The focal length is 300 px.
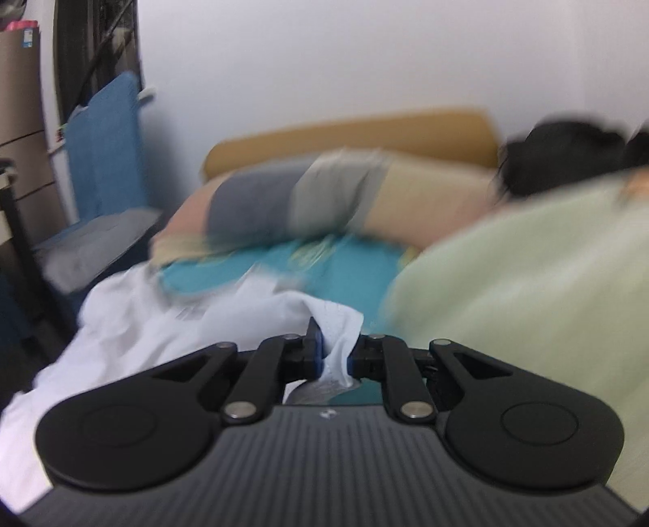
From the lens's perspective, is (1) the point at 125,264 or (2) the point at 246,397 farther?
(1) the point at 125,264

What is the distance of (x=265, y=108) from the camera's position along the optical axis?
0.842 m

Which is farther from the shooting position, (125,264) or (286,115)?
(286,115)

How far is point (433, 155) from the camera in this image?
68.9cm

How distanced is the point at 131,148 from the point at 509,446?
1047 millimetres

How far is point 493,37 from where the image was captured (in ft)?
1.968

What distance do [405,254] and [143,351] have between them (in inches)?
15.28

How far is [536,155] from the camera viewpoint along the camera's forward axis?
1.142 ft

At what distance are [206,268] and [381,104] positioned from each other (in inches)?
25.10

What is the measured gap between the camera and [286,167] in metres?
0.574

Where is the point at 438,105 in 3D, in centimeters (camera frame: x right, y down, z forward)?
(30.7, -41.2, 73.7)

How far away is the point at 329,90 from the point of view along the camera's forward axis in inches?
30.80

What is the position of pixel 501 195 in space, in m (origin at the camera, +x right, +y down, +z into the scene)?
(0.312, -0.100, 0.474)

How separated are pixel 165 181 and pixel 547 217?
1204mm

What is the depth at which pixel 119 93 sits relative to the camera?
27.90 inches

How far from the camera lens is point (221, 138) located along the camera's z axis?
2.999ft

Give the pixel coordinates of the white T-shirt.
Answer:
[336, 344]

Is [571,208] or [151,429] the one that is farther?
[571,208]
